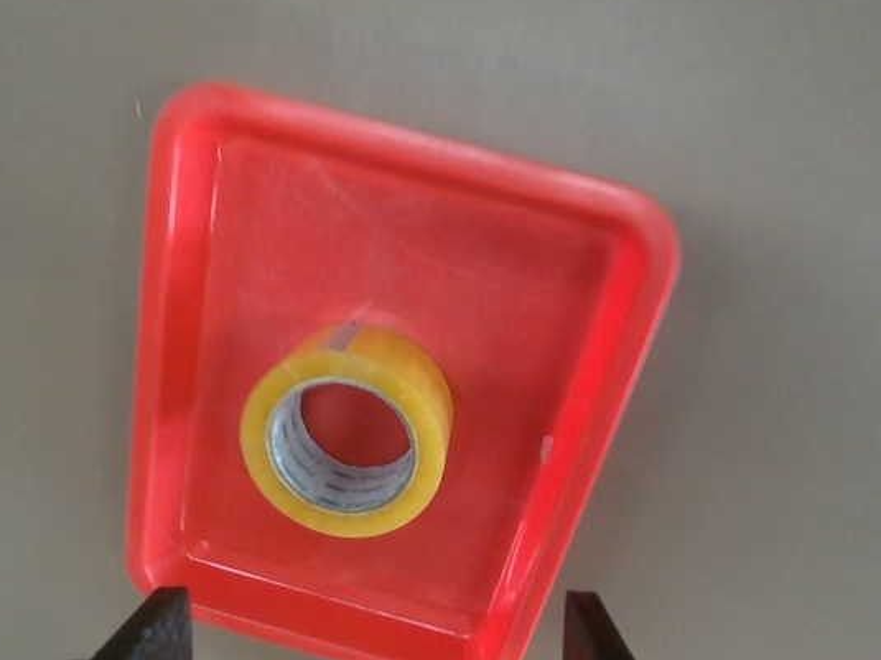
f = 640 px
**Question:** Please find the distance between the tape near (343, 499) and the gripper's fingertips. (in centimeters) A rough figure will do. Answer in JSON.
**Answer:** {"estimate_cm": 21}

